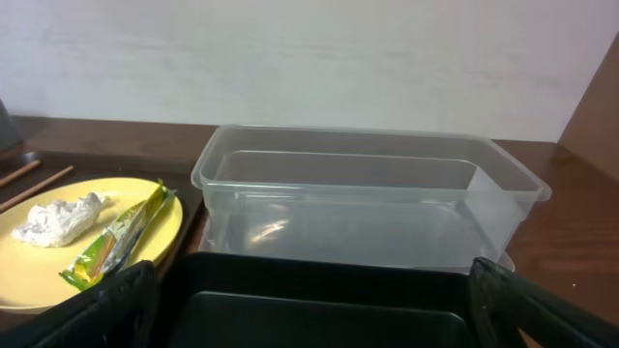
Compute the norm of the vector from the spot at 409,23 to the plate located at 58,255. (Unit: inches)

They're about 22.2 in apart.

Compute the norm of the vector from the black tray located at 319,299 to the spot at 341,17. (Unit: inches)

They're about 17.0 in apart.

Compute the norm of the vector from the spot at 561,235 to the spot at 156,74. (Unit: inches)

They're about 25.7 in apart.

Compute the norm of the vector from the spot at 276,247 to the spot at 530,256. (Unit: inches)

They're about 11.1 in apart.

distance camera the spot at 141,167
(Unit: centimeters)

Roughly 44.8 cm from the viewpoint.

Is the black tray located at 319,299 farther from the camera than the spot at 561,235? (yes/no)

no

